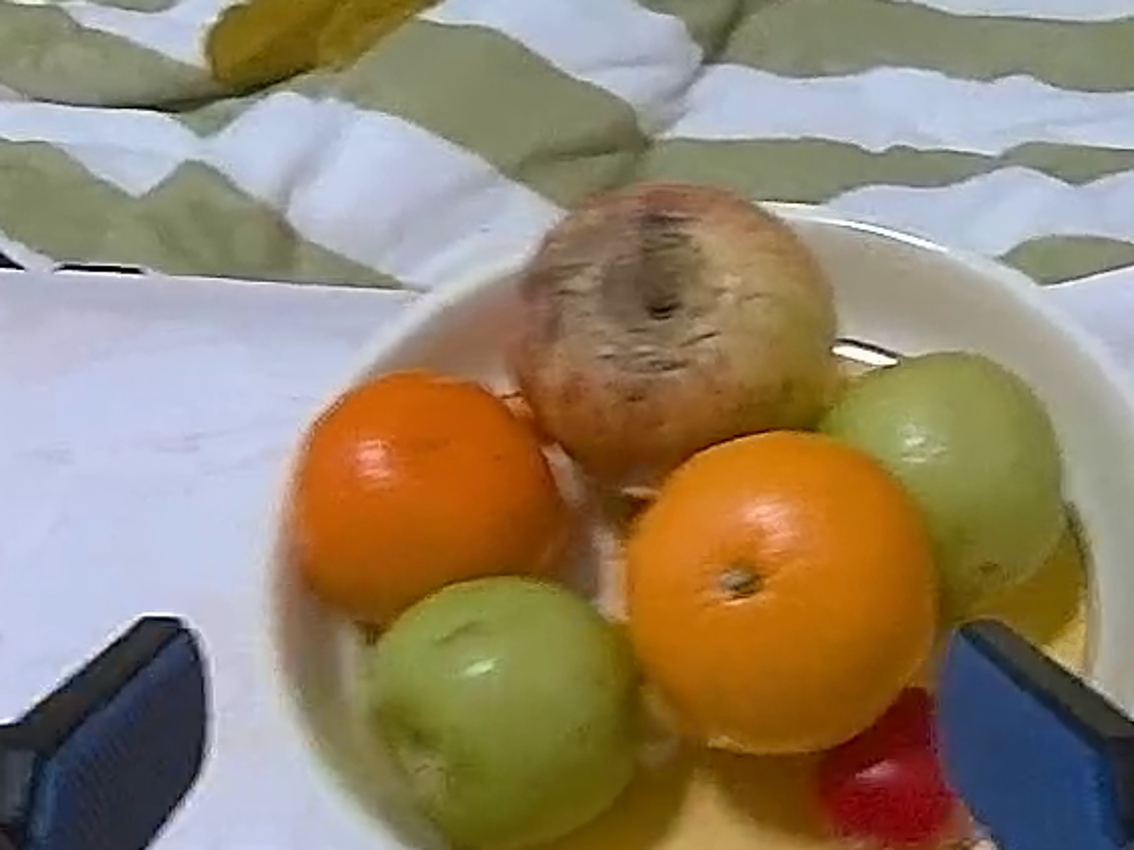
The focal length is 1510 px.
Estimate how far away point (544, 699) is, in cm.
26.4
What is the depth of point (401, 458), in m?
0.309
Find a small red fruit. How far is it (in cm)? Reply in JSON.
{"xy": [893, 808], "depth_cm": 26.5}
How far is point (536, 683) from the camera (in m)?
0.265
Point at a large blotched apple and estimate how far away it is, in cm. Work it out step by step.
Location: (679, 327)
Opposite edges: (517, 377), (821, 270)
Size in the image = sqrt((821 - 517)^2 + (377 - 270)^2) = 322 px
Real size ≈ 6.9 cm
Distance from the camera = focal length * real size / size in the image = 1510 * 6.9 / 322 = 32.4 cm
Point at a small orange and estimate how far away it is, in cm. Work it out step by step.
Location: (780, 562)
Opposite edges: (781, 432), (781, 754)
Size in the image = 754 - 432 = 322 px
Real size ≈ 5.8 cm
Distance from the camera = focal length * real size / size in the image = 1510 * 5.8 / 322 = 27.2 cm
